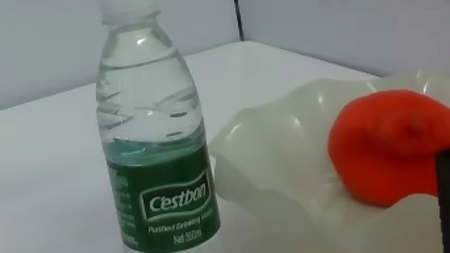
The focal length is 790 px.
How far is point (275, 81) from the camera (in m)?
0.808
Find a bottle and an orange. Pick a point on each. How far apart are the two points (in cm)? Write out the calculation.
Bottle: pixel (158, 175), depth ≈ 43.8 cm
Orange: pixel (400, 131), depth ≈ 48.2 cm
Difference across the image ≈ 14.9 cm
Depth difference = 48.2 − 43.8 = 4.4 cm
Straight-line distance = √(difference across the image² + depth difference²) = √(14.9² + 4.4²) = 15.5 cm
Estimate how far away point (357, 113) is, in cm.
51.3
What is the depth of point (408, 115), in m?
0.488
